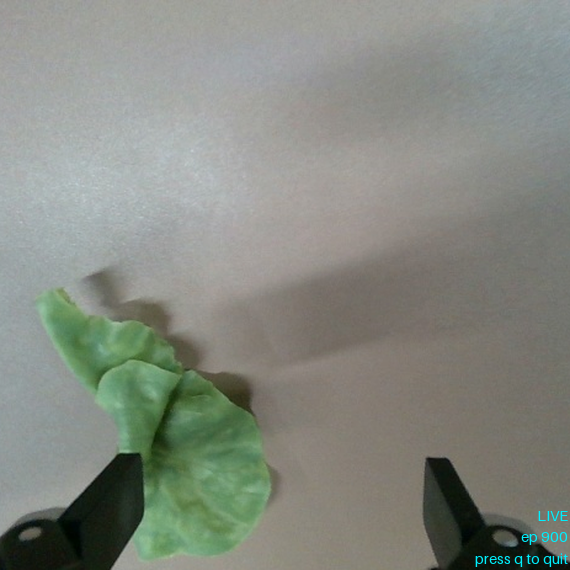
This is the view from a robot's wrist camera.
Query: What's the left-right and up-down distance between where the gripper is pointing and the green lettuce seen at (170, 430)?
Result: left: 53 mm, then up: 2 mm
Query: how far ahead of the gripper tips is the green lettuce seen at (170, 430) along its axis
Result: roughly 44 mm
